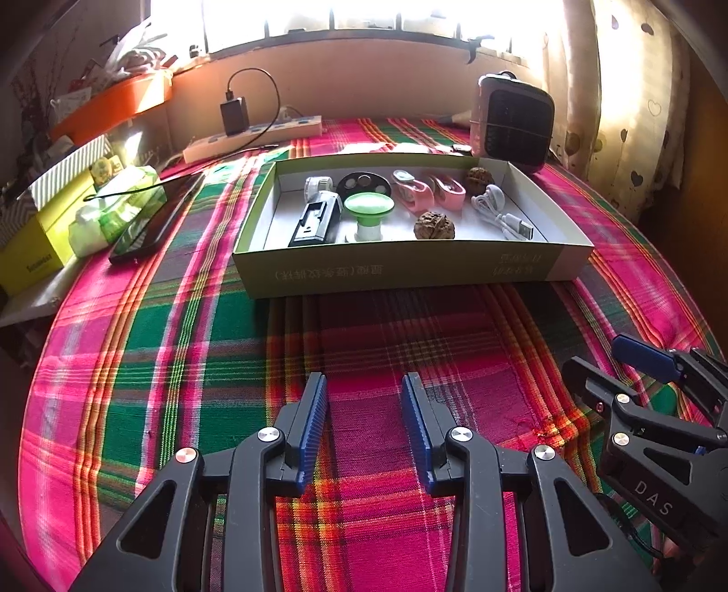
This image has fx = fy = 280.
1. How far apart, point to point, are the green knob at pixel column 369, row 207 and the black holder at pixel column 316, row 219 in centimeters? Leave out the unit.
3.7
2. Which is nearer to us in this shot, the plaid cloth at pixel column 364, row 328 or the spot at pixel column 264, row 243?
plaid cloth at pixel column 364, row 328
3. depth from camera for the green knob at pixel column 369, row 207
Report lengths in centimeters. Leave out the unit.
17.1
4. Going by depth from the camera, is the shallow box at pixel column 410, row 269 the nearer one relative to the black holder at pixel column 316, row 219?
yes
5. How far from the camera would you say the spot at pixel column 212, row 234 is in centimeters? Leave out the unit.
21.6
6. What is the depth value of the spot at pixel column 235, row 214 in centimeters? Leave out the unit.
23.7
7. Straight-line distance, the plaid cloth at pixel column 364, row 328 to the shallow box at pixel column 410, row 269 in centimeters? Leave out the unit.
4.2
